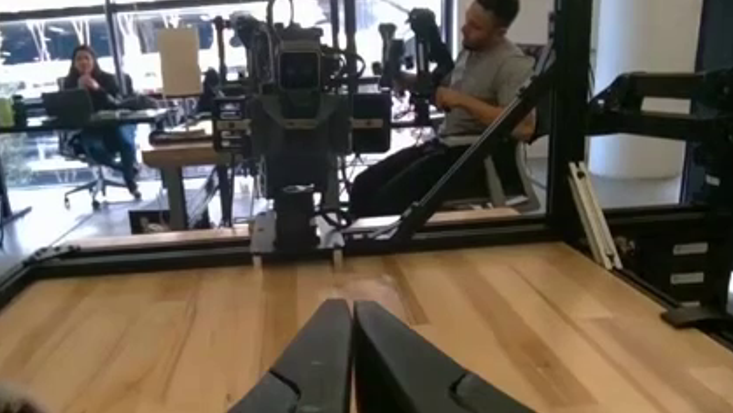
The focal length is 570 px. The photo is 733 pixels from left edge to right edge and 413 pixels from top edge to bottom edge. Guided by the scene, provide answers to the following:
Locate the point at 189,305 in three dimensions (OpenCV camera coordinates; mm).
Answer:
(-202, 113, 624)

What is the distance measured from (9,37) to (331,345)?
4491 mm

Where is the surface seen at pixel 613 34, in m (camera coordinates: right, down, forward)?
(1.586, -1.118, 3.924)

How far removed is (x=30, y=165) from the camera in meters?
3.718

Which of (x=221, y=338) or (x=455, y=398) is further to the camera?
(x=221, y=338)

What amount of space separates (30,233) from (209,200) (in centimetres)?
185.8

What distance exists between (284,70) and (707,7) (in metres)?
2.824

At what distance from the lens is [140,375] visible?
0.480 m

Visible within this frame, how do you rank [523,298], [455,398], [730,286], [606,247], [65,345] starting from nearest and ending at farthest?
1. [455,398]
2. [65,345]
3. [523,298]
4. [606,247]
5. [730,286]

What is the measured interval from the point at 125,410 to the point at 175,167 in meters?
1.624

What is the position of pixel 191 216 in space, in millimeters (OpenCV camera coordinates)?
(-753, 41, 2366)

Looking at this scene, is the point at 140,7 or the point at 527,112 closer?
the point at 527,112

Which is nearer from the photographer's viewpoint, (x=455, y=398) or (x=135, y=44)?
(x=455, y=398)

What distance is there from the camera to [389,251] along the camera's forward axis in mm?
781

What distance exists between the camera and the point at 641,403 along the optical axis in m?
0.433

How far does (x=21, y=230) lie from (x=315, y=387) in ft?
14.308

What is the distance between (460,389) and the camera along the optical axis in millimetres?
71

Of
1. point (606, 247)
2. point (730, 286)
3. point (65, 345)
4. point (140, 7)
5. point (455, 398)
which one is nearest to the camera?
point (455, 398)

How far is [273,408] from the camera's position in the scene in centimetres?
6.3

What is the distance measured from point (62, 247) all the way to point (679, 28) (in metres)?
3.979

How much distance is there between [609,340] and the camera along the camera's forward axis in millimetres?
530

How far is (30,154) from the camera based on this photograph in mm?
3707

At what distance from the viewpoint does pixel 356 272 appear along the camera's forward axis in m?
0.716
